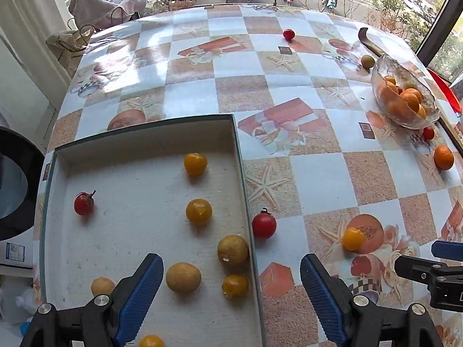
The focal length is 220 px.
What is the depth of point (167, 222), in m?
0.19
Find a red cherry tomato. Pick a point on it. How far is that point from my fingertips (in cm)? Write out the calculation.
Where the fingertips would meet: pixel (230, 254), depth ≈ 13.1 cm
Red cherry tomato: pixel (263, 222), depth ≈ 18.0 cm
Forward = object depth − fingertip depth = 18.0 − 13.1 = 4.9 cm
Right of the fingertips ≈ 2.7 cm
Down from the fingertips ≈ -1.5 cm
Total distance = √(forward² + right² + down²) = √(4.9² + 2.7² + (-1.5)²) = 5.8 cm
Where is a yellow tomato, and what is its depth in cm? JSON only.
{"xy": [152, 346], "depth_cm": 14.2}
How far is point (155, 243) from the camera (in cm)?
18.7
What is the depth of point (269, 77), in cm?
25.5
